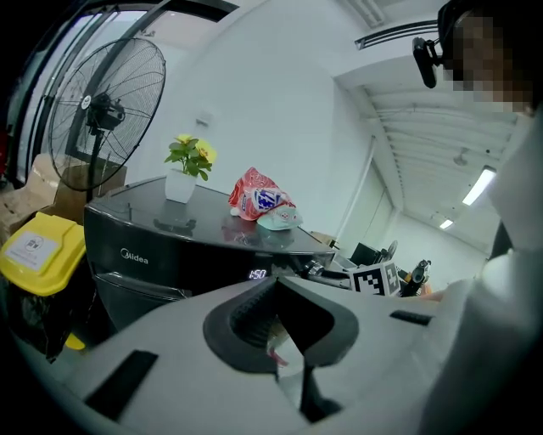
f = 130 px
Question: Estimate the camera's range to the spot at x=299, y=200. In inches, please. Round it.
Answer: approximately 48 inches

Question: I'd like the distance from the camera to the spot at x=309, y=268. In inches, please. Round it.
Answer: approximately 12 inches

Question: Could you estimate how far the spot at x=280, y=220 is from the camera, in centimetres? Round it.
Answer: approximately 35 centimetres

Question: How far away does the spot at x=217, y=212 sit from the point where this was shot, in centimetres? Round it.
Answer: approximately 31 centimetres

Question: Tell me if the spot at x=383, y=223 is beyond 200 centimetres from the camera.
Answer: yes

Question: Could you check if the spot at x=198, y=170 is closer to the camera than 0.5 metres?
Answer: yes

